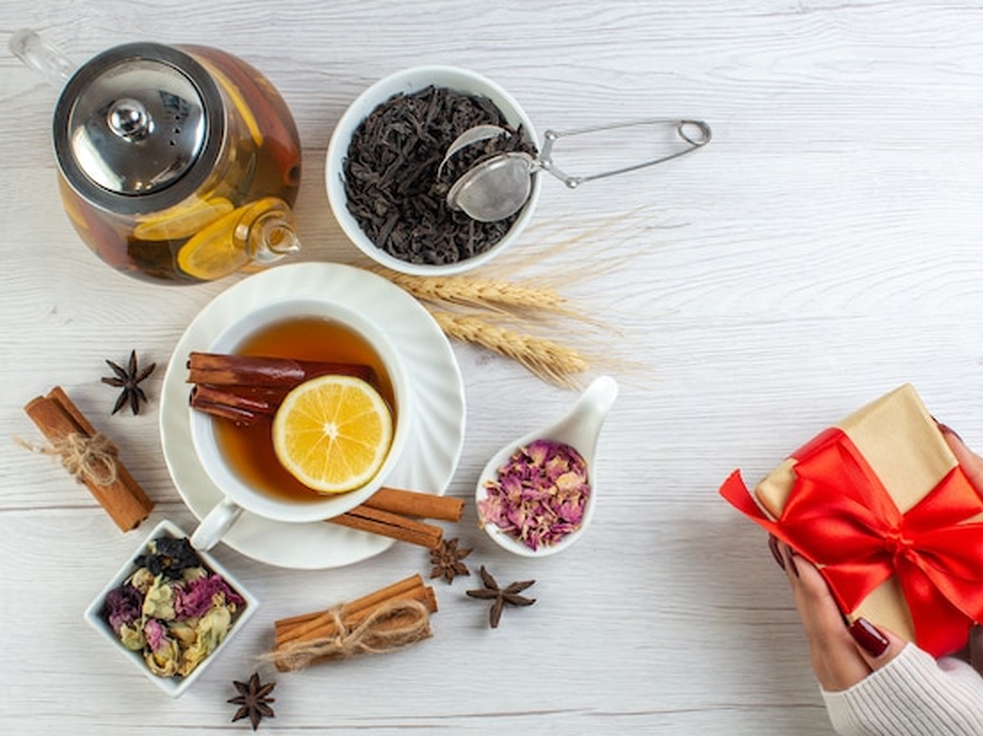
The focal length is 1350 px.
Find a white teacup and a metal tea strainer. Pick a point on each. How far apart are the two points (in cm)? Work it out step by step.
White teacup: at (238, 479), depth ≈ 61.2 cm
Metal tea strainer: at (517, 169), depth ≈ 64.4 cm
Difference in the image plane ≈ 19.2 cm
Depth difference = 64.4 - 61.2 = 3.2 cm
Straight-line distance = √(difference in the image plane² + depth difference²) = √(19.2² + 3.2²) = 19.5 cm
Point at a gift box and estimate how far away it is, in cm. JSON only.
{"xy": [891, 524], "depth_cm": 64.5}
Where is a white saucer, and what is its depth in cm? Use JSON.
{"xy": [424, 433], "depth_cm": 66.2}
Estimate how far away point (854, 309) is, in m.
0.71
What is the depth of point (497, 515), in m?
0.67
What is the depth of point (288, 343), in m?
0.64
